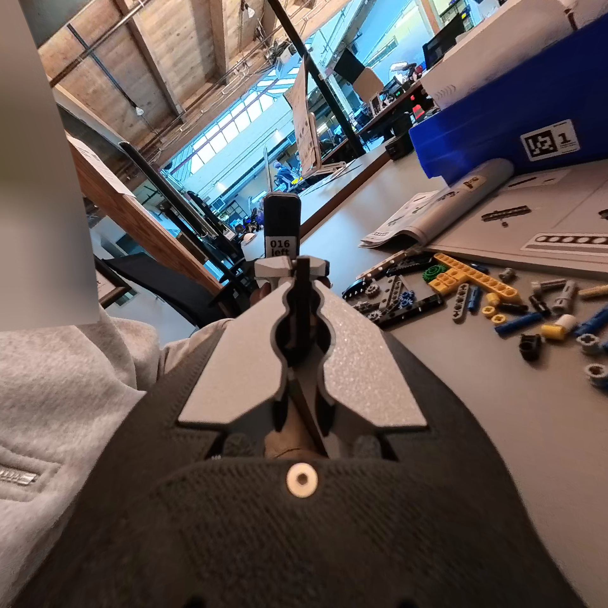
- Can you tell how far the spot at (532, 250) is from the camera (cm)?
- Approx. 18.8 cm
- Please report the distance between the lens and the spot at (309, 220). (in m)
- Approx. 0.840 m
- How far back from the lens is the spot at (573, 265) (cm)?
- Approx. 15.9 cm
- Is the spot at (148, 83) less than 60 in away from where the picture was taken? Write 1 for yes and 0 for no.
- 0
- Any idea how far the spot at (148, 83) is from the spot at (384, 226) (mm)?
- Approx. 5613 mm
